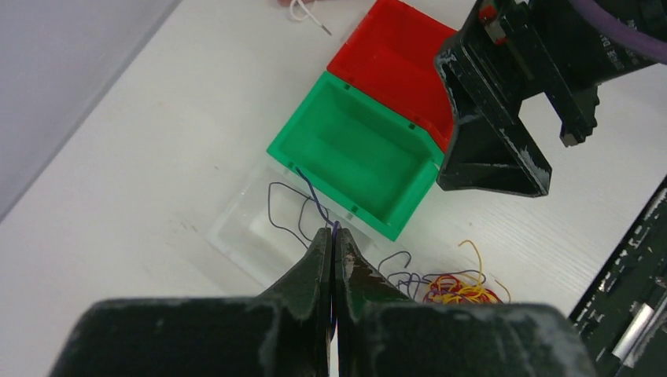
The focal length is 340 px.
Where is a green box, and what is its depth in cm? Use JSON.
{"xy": [366, 156], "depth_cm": 45.6}
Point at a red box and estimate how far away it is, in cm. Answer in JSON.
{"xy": [383, 59], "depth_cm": 47.4}
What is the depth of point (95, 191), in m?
0.50
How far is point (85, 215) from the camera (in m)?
0.50
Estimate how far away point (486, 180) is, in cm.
21.9
